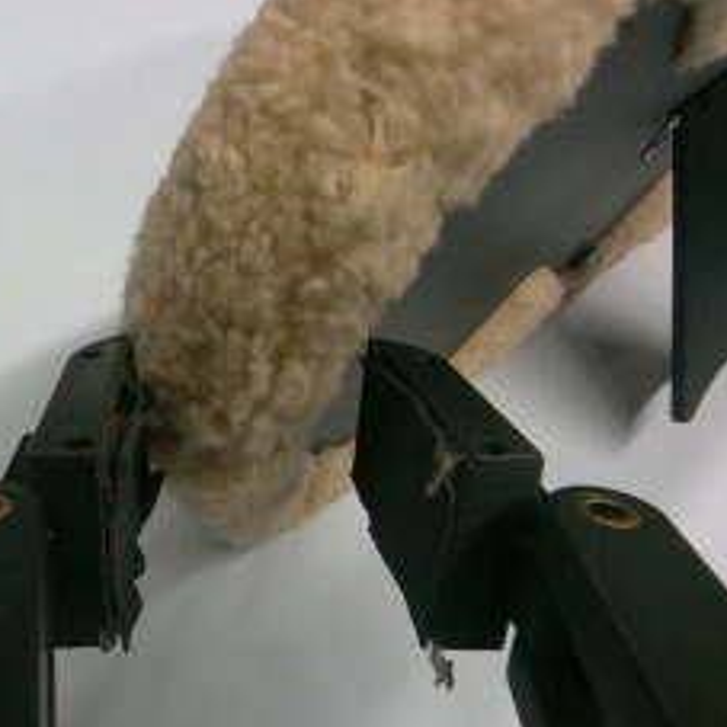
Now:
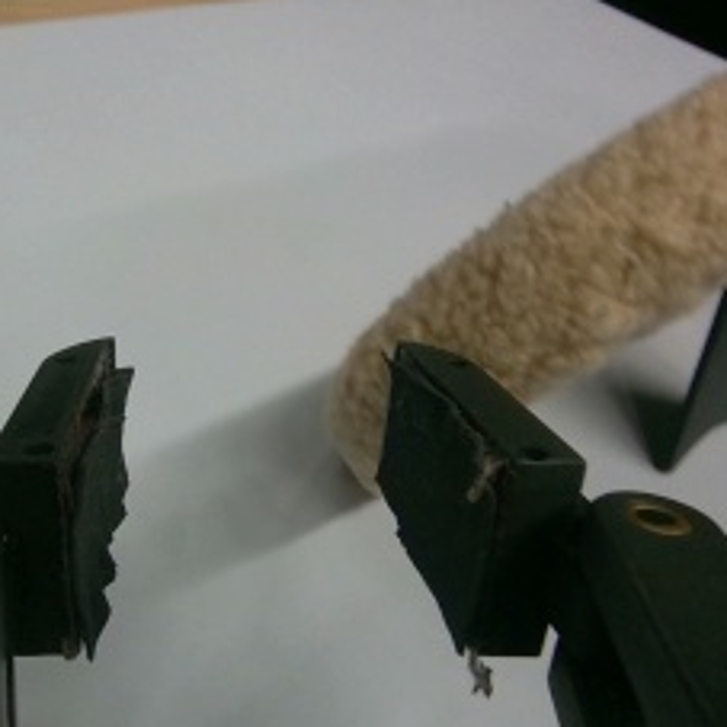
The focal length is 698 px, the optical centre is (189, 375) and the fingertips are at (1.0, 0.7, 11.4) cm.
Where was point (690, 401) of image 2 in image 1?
[678, 349]
